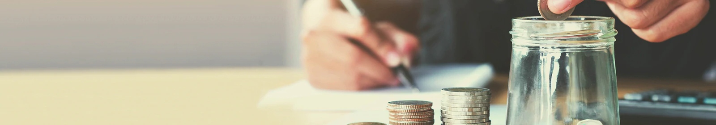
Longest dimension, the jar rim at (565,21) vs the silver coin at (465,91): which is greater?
It'd be the jar rim.
